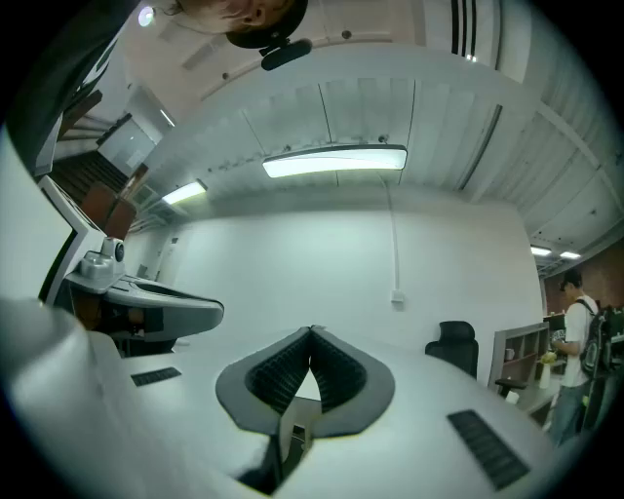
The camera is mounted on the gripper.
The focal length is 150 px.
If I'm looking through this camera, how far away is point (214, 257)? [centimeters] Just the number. 174.3
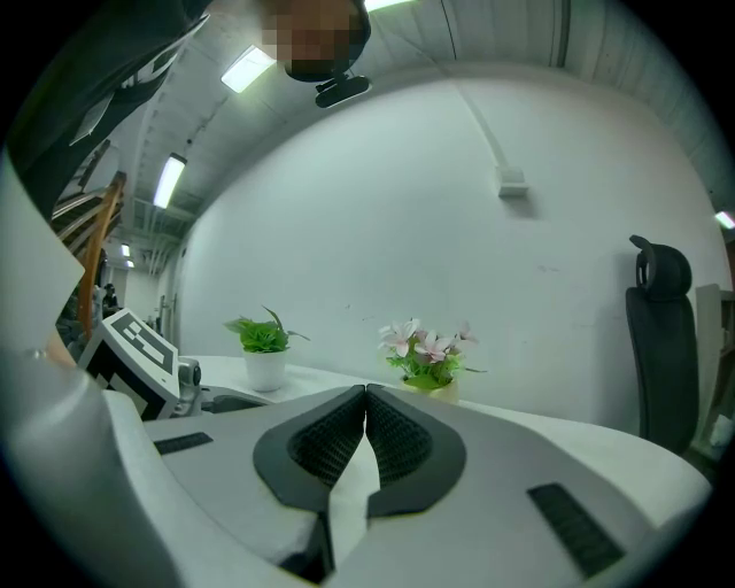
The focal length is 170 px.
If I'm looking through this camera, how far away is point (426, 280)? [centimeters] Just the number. 44.6
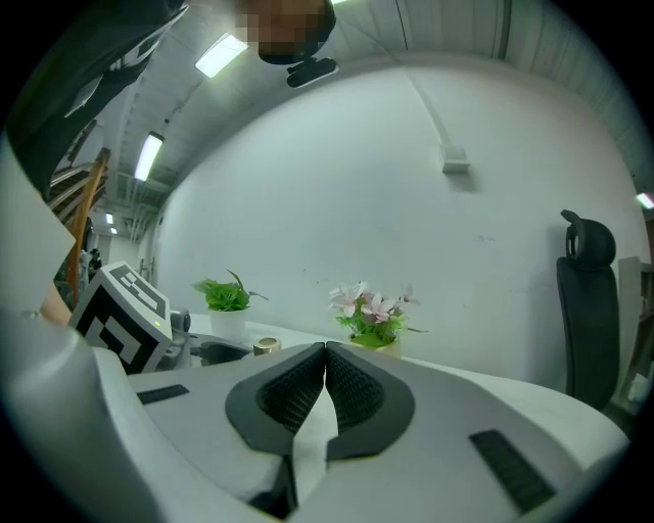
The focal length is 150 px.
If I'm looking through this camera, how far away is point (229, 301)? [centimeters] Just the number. 33.2
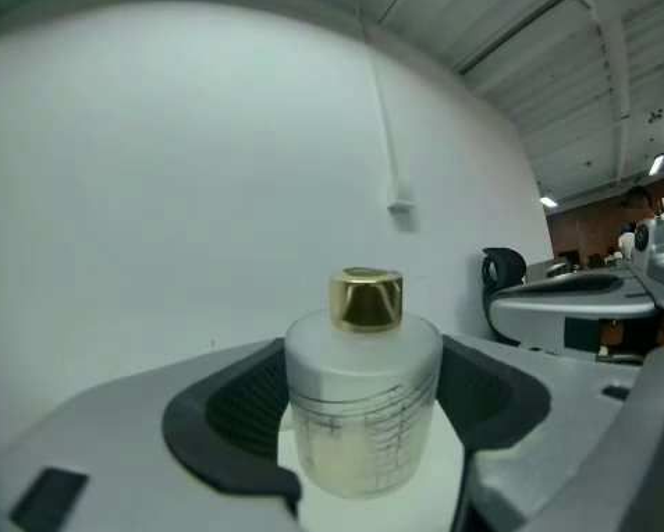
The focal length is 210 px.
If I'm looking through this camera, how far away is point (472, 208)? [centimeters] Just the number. 77.6
